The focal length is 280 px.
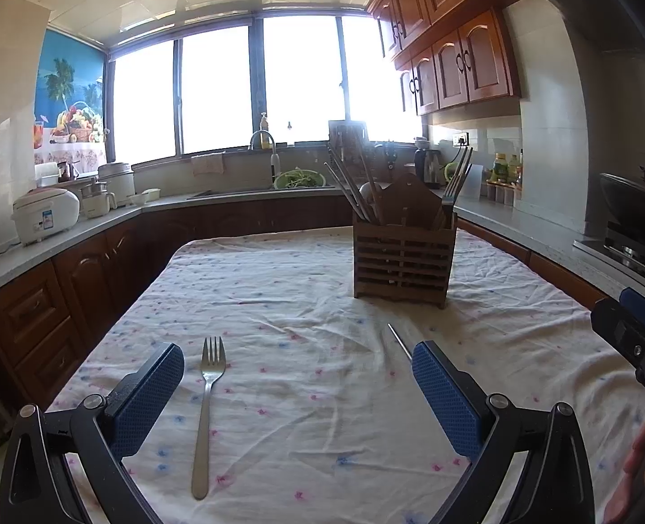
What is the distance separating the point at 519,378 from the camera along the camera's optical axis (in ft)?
0.742

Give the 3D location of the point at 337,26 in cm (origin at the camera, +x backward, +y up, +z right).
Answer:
(-164.0, 190.2, 18.3)

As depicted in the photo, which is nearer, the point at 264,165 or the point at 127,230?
the point at 127,230

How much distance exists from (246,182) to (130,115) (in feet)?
4.142

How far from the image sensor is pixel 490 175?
48.12 inches

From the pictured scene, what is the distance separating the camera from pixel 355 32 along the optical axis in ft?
5.509

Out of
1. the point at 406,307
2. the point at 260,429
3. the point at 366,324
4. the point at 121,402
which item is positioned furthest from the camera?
the point at 406,307

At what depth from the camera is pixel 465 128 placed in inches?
58.41

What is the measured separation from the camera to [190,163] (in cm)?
172.8

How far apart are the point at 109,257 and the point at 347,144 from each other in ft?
4.908

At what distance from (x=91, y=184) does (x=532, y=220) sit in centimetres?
201.1

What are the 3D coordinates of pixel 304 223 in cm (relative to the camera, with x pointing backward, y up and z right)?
(-142.0, 19.7, -9.2)

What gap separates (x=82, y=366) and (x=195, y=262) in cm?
36.8

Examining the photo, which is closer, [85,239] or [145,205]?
[85,239]

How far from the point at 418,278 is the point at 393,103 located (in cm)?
198.6

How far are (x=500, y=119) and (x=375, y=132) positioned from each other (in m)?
1.040

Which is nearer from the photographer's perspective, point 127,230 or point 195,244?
point 195,244

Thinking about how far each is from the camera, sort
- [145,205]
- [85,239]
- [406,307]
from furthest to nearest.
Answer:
[145,205], [85,239], [406,307]

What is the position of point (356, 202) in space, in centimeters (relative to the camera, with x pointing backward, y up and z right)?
(-37.8, 8.2, 4.8)

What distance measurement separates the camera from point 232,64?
168.3 centimetres

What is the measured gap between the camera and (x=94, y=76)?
1.274 meters

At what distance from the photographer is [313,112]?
74.07 inches

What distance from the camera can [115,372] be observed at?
234 mm
